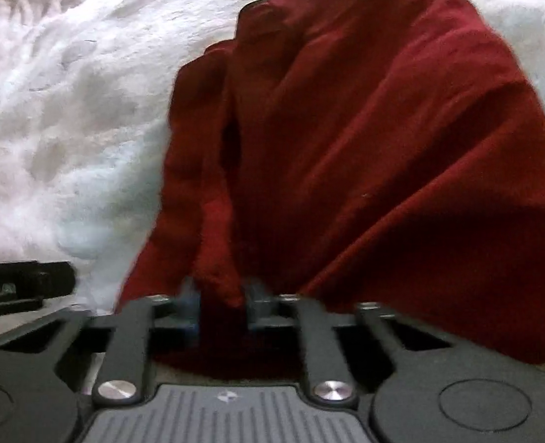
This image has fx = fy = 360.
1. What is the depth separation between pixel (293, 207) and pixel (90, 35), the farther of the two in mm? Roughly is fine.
Behind pixel (293, 207), at a greater camera distance, sits pixel (90, 35), by 320 mm.
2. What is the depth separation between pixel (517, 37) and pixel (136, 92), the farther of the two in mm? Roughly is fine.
Behind pixel (517, 37), at a greater camera distance, sits pixel (136, 92), by 91 mm.
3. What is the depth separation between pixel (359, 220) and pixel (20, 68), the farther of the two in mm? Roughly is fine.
Behind pixel (359, 220), at a greater camera distance, sits pixel (20, 68), by 369 mm.
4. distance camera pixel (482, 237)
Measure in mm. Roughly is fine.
The depth of pixel (482, 237) is 108 mm.
